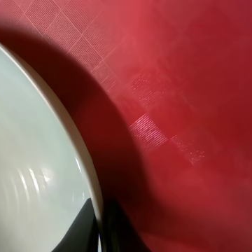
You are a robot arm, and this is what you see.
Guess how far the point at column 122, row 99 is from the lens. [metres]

0.087 metres

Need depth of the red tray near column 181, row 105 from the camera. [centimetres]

8.1 centimetres

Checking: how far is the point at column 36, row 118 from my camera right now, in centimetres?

9.6 centimetres

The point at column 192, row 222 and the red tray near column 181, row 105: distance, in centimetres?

4.5 centimetres

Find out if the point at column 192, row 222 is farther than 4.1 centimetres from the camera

yep

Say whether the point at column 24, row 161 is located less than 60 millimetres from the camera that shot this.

nope

